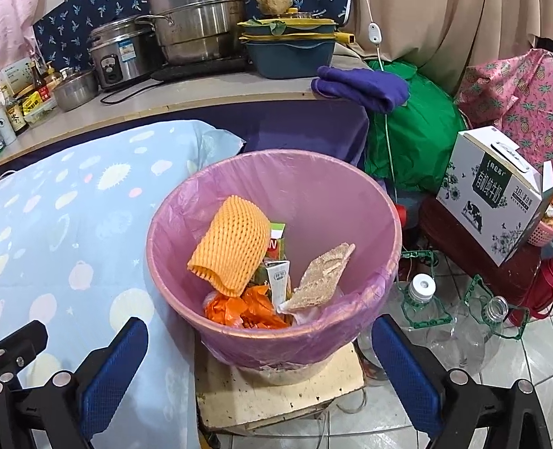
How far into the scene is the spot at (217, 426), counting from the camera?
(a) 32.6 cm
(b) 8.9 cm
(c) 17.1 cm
a
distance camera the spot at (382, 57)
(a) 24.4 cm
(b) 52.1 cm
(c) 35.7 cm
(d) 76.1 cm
d
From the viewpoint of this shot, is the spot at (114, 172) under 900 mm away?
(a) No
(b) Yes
b
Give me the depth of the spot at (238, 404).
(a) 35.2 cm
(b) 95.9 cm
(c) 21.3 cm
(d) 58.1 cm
a
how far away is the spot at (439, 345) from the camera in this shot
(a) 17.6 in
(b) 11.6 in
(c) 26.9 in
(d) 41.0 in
c
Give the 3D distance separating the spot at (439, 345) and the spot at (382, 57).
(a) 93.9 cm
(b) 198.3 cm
a
